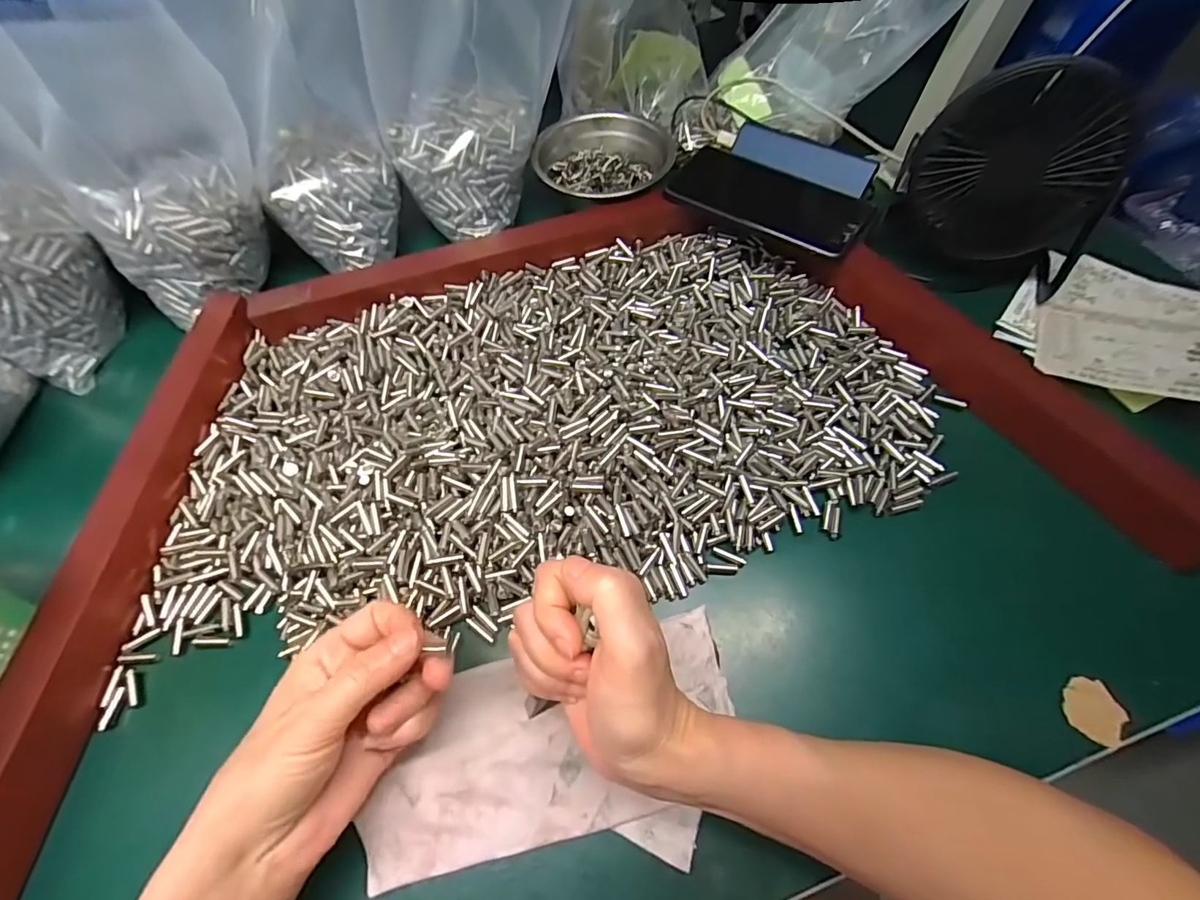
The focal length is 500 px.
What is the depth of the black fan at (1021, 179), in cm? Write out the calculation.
Edge pixels: (903, 166), (1131, 165)
True size: about 17.0 cm
Size in pixels = sqrt((1131 - 903)^2 + (166 - 165)^2) = 228 px
Depth = focal length * true size / size in pixels = 500 * 17.0 / 228 = 37.3 cm
